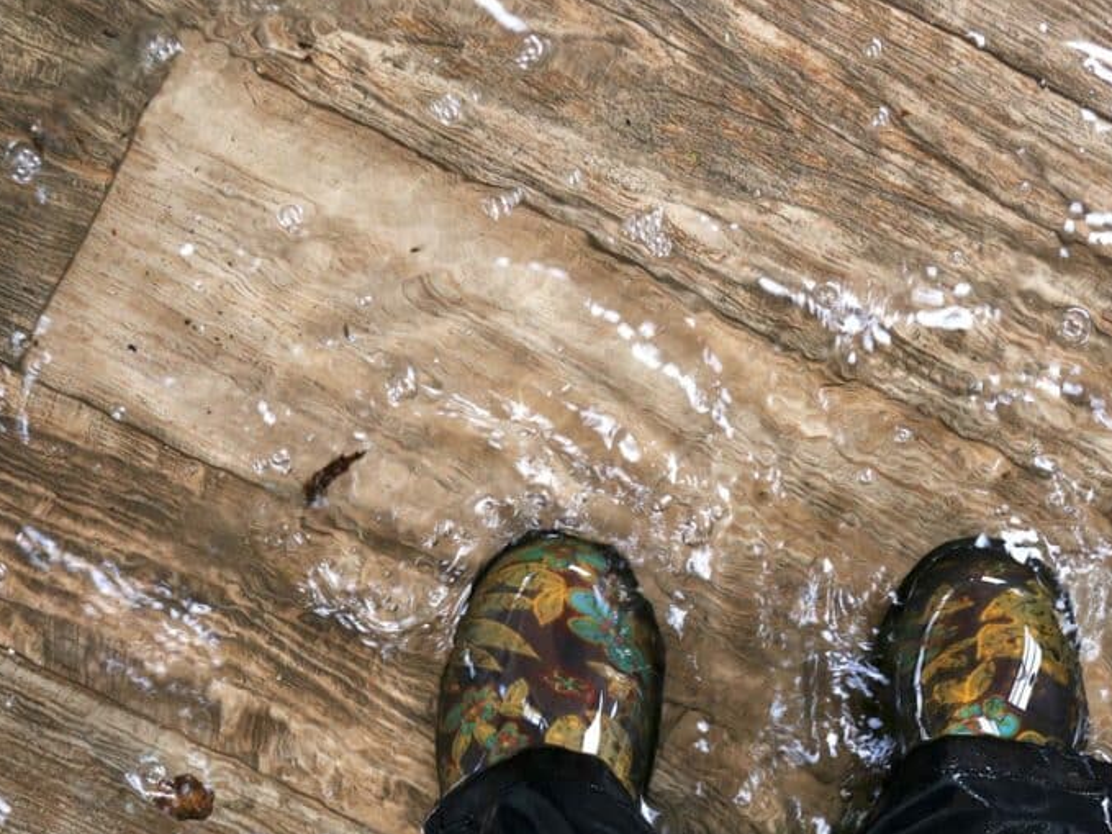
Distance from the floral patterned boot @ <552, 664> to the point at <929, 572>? About 0.186 meters, straight-line.
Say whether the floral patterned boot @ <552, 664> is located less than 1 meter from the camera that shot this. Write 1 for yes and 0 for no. 1
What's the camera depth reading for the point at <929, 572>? Maybe 0.782 meters.
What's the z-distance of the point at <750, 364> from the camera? Roughly 0.787 meters.
